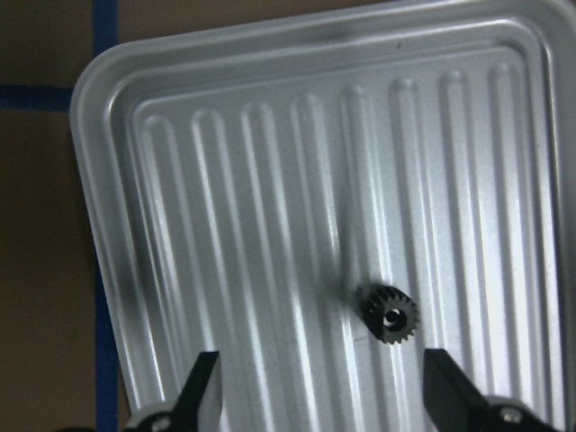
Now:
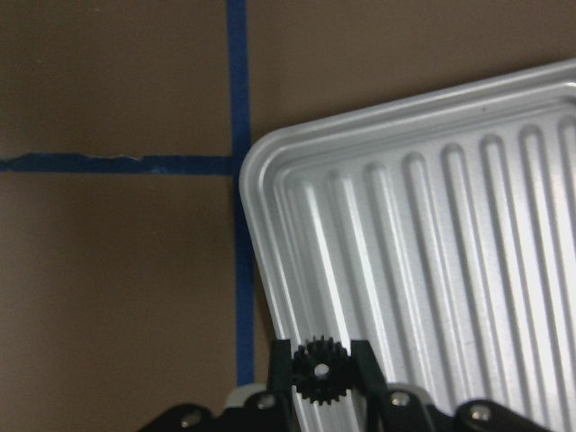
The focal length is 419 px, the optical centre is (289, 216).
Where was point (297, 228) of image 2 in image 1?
[153, 178]
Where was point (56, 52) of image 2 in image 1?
out of view
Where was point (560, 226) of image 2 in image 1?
[483, 201]
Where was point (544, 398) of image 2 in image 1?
hidden
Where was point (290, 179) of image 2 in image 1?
[146, 115]
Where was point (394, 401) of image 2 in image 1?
on the gripper
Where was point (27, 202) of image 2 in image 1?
out of view
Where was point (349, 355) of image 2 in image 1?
on the gripper
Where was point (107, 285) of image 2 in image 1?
out of view
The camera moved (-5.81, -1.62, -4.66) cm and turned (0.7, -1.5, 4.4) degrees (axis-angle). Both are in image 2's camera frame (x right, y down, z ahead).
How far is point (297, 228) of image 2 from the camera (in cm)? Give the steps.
Match in image 1: (153, 178)
Lens distortion: small
Corrected for the turn = (153, 178) rotated by (-0.7, 1.5, -4.4) degrees = (163, 193)
Shift in x = 163 - 297 = -134 px
Pixels from centre = 163 - 289 = -126 px
Depth = (focal length * move right - pixels from centre * move ahead) / shift = (419 * (-5.81) - (-126) * (-4.66)) / (-134) = (-2434.39 - 587.16) / (-134) = -3021.55 / (-134) = 22.5 cm
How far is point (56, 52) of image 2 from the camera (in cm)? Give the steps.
Match in image 1: out of view, so can't triangulate
Depth by eye ~ 21.7 cm
